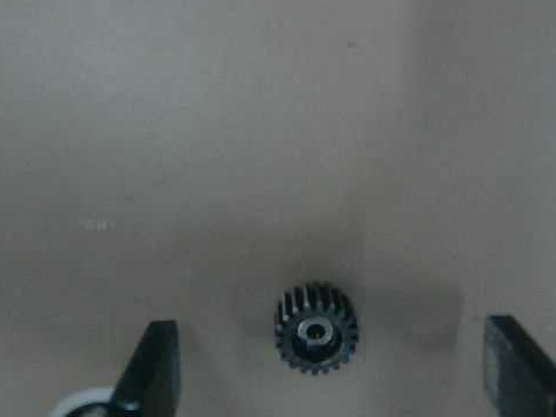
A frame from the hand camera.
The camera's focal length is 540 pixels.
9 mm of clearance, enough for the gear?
Nope.
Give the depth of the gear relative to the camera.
145 mm.
